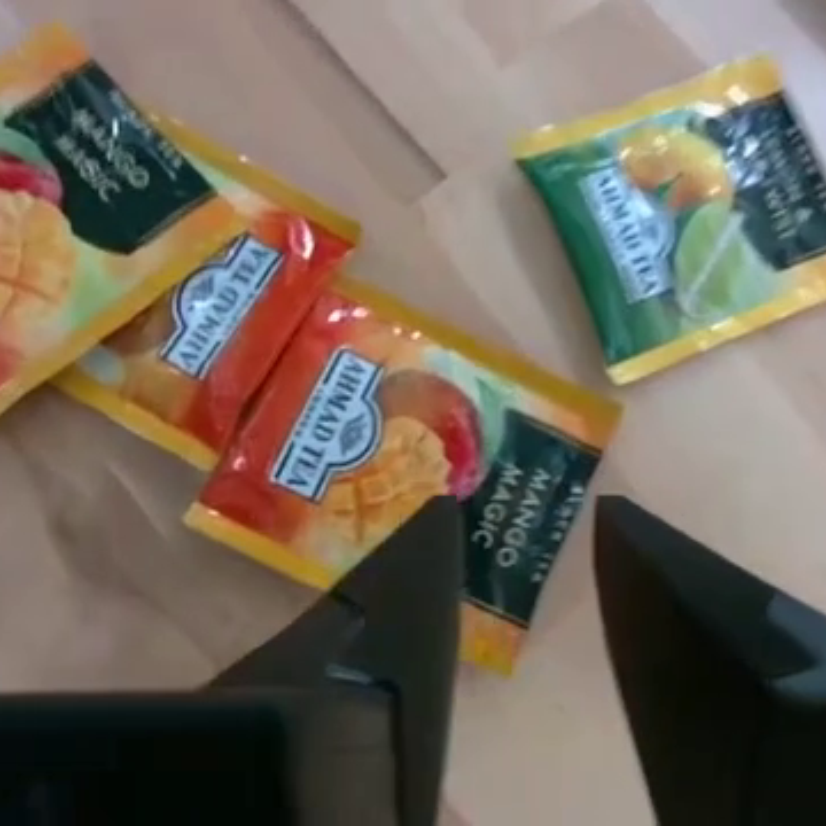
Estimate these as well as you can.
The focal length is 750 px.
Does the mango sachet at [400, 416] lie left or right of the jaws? Left
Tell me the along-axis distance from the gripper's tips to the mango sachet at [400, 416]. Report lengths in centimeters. Approximately 5.9 cm
